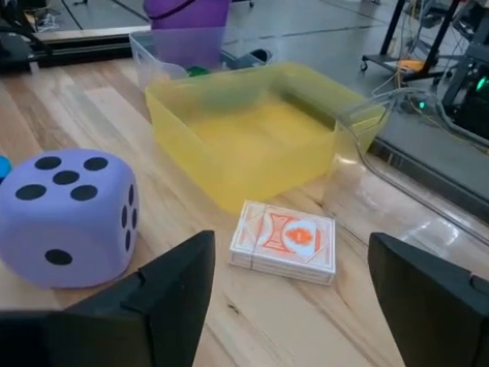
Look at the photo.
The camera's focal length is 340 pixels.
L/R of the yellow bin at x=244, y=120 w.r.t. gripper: left
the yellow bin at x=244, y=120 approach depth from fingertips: 16 in
